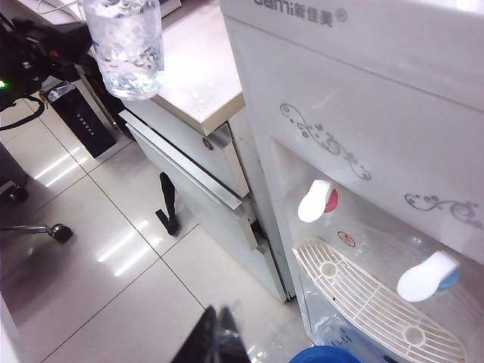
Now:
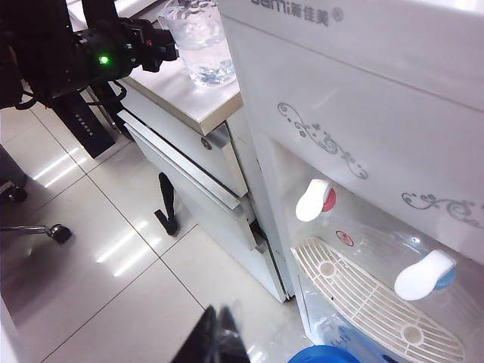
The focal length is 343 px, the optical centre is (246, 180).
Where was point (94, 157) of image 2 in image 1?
[95, 157]
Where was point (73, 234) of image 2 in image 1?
[74, 233]
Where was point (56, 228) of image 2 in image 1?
[57, 228]
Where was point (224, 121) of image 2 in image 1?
[226, 121]
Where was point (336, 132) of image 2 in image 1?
[338, 133]
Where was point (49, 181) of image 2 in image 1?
[50, 181]
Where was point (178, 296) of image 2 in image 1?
[178, 296]
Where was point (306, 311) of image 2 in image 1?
[307, 311]
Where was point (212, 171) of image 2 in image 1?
[213, 171]
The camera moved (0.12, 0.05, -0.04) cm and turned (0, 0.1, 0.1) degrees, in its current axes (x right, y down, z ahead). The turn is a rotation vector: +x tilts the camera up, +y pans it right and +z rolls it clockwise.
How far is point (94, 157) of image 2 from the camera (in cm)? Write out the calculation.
In image 1: (95, 157)
Lens distortion: small
With the camera's turn undone = (95, 157) rotated by (0, -0.1, -0.1) degrees = (94, 157)
Parallax in x = 94 − 94 = 0 px, too small to triangulate
Depth ≈ 176.5 cm
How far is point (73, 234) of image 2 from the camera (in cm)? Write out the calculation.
In image 1: (74, 233)
Lens distortion: small
With the camera's turn undone = (74, 233) rotated by (0, -0.1, -0.1) degrees = (73, 233)
Parallax in y = 233 − 234 = -1 px, too small to triangulate
Depth ≈ 149.0 cm
